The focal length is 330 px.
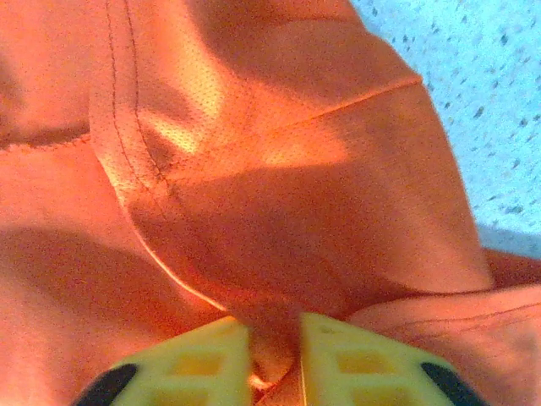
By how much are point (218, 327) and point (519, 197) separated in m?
0.14

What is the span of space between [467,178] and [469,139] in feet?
0.06

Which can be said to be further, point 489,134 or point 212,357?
point 489,134

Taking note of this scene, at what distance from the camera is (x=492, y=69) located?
0.14 metres

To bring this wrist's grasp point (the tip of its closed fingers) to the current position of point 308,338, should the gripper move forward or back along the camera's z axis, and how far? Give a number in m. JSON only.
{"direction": "back", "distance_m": 0.019}

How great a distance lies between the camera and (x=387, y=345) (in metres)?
0.07

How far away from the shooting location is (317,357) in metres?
0.07

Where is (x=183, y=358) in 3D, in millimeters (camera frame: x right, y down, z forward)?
(-19, 32, 70)

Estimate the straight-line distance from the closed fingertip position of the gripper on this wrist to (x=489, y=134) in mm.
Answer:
126

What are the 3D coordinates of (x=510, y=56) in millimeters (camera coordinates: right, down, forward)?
(103, -65, 141)

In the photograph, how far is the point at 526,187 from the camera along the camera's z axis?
0.481ft

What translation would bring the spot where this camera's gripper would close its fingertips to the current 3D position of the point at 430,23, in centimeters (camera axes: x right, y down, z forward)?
(6.6, -11.2, 4.6)

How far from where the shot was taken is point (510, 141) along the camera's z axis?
0.474 feet

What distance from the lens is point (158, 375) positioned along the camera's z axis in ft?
0.20

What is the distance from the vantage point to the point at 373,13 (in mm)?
139

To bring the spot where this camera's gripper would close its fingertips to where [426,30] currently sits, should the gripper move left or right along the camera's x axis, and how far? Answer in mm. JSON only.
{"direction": "right", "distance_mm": 64}

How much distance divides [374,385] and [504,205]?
12.9 cm

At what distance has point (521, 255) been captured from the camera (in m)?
0.15

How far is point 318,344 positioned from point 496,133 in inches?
5.16

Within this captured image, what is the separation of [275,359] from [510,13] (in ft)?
0.54

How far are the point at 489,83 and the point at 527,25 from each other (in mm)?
28

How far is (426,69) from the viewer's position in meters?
0.14

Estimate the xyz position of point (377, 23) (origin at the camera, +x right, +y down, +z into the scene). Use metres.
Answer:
(0.045, -0.078, 0.139)

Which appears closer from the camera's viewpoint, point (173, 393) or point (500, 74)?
point (173, 393)

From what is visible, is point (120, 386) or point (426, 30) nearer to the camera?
point (120, 386)
